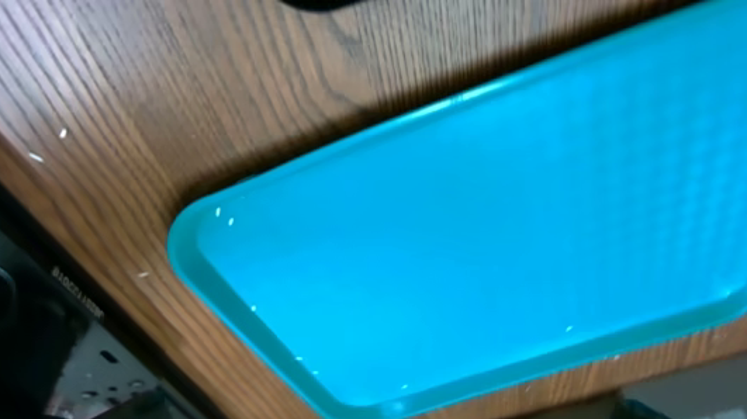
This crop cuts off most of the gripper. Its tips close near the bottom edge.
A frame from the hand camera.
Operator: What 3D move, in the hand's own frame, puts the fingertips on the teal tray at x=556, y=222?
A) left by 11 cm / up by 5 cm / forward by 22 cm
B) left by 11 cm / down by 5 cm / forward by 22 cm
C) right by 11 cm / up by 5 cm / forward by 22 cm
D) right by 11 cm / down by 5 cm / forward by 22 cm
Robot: D) right by 11 cm / down by 5 cm / forward by 22 cm
